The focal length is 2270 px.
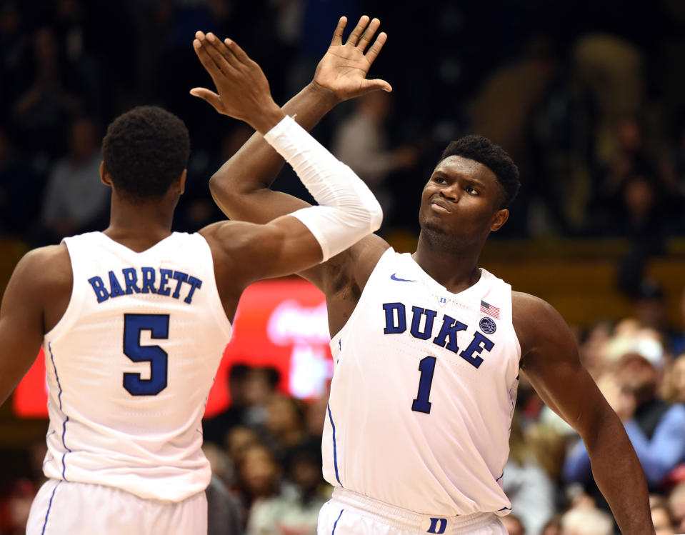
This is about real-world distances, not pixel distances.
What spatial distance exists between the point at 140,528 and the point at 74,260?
939 millimetres

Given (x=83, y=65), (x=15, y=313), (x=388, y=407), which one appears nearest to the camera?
(x=15, y=313)

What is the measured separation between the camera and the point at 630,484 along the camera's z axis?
947cm

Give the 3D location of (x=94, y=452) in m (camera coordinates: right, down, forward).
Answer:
(-0.84, 0.62, 7.67)

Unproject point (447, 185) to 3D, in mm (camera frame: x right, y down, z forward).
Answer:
(431, -337, 9336)

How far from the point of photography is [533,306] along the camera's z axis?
9.43m

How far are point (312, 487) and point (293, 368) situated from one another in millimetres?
5721

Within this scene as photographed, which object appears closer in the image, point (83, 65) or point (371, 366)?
point (371, 366)

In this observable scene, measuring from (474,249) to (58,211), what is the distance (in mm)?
15007

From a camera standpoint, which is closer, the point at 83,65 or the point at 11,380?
the point at 11,380

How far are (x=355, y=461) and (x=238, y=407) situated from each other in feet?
42.3

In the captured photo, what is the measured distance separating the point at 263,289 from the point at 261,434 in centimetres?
375

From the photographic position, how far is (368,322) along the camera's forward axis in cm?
920

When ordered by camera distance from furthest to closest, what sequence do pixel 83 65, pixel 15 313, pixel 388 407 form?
pixel 83 65 → pixel 388 407 → pixel 15 313

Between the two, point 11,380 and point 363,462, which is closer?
point 11,380

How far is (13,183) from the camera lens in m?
24.8

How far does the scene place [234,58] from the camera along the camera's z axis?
871 centimetres

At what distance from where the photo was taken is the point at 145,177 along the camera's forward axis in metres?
7.83

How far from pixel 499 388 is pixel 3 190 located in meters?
16.3

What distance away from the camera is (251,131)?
78.7ft

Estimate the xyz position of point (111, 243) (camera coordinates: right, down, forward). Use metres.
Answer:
(-0.79, -0.08, 7.80)

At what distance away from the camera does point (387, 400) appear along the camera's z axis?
9.01 m

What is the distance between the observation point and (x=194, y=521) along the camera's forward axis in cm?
798
